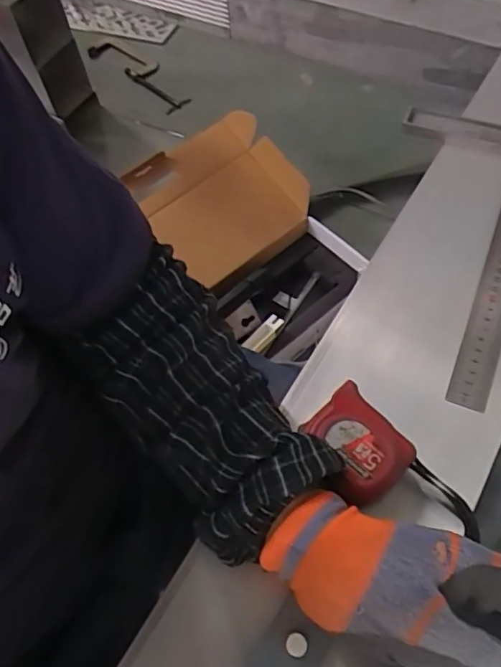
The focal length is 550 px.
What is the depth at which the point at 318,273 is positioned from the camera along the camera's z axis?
114.2 cm

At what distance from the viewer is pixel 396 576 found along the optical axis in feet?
0.89

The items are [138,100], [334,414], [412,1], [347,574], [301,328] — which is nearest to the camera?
[347,574]

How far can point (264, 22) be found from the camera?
2.773ft

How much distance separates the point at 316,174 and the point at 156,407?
1074mm

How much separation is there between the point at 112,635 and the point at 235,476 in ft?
0.57

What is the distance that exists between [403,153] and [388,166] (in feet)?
0.16

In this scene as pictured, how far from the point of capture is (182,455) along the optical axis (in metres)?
0.35

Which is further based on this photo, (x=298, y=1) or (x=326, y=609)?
(x=298, y=1)

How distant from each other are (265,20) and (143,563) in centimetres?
79.0

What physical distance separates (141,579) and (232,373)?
0.17 m

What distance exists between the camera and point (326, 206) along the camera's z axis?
4.064 ft

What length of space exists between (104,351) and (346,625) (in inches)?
8.93

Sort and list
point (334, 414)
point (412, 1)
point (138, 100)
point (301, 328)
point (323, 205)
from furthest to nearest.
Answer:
point (138, 100)
point (323, 205)
point (301, 328)
point (412, 1)
point (334, 414)

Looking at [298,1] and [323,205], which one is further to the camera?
[323,205]

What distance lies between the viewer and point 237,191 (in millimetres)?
1208

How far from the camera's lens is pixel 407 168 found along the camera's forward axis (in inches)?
49.14

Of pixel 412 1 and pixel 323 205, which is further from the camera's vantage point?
pixel 323 205

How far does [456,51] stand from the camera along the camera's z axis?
0.72m

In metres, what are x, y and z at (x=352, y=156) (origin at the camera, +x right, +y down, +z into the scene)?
(0.255, -0.444, 1.373)

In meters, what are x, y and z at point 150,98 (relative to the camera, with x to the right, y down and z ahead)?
(-0.277, -0.650, 1.517)

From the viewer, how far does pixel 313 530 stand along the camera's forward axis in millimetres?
302

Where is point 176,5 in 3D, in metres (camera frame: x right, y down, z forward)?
(-0.123, -0.543, 0.906)
